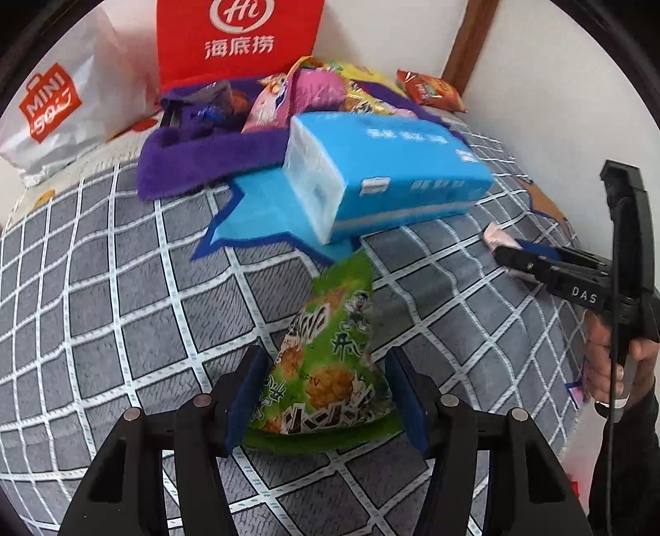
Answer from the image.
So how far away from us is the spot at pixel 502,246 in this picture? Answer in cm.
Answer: 18.1 cm or so.
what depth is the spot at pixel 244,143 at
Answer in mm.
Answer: It's roughly 160 mm from the lens.
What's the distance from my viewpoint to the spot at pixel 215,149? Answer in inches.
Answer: I'd estimate 6.0 in.
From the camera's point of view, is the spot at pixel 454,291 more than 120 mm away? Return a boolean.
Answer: True
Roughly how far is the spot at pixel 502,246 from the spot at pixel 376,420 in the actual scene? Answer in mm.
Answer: Around 182 mm.
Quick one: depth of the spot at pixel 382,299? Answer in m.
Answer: The spot at pixel 382,299 sits about 0.150 m away.
